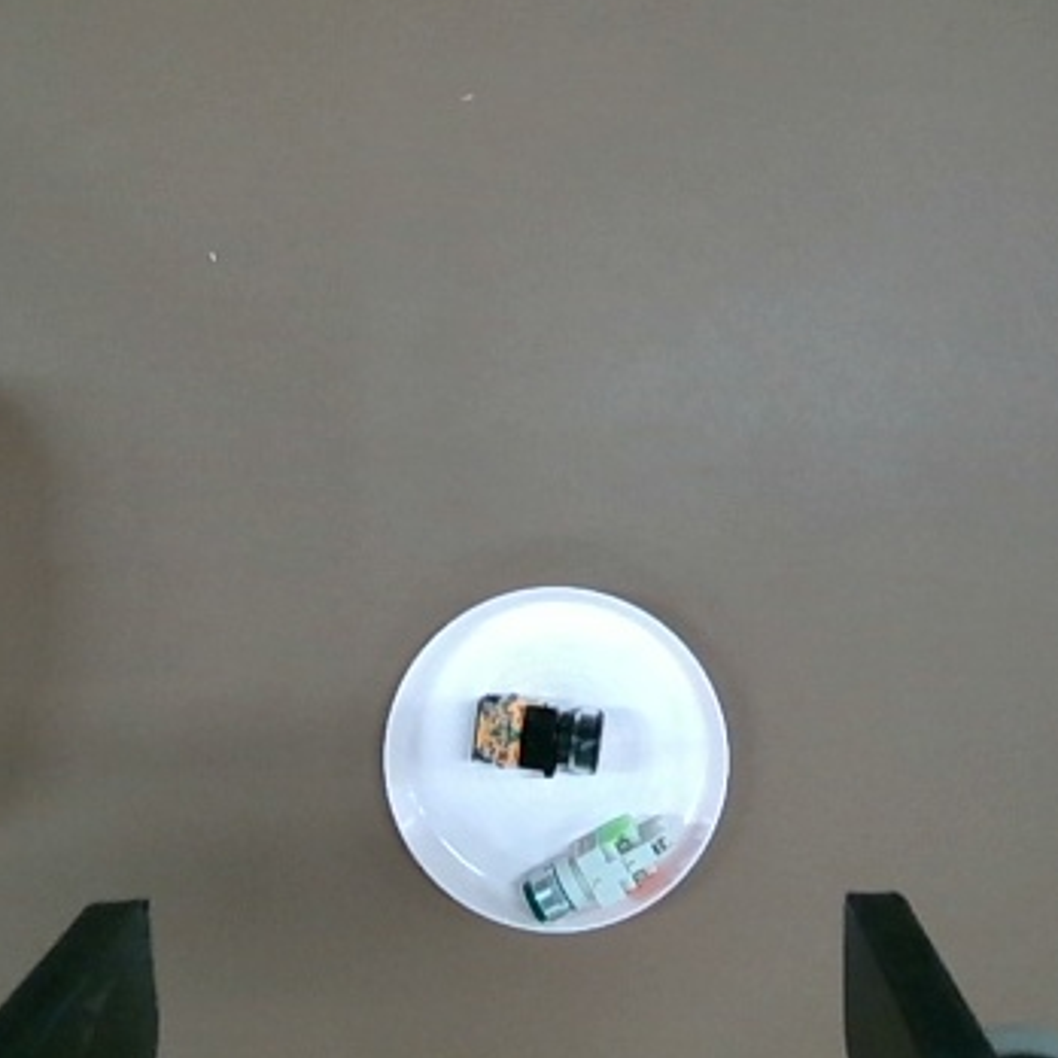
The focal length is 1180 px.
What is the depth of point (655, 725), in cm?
63.9
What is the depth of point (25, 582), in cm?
65.3
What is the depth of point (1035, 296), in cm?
64.3
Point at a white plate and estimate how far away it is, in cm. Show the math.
Location: (478, 822)
Edge pixels: (384, 760), (728, 760)
Size in the image = 728 - 384 = 344 px
Physical size ~ 18.5 cm
Distance = focal length * physical size / size in the image = 1180 * 18.5 / 344 = 63.5 cm
